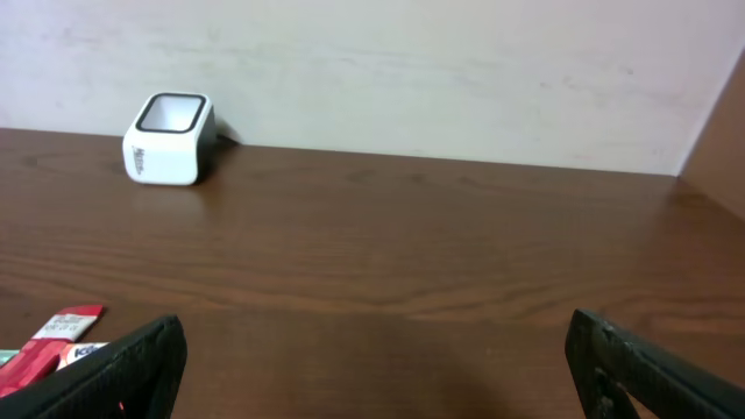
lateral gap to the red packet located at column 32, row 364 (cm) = left: 22.3
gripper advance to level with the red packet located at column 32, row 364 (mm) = 108
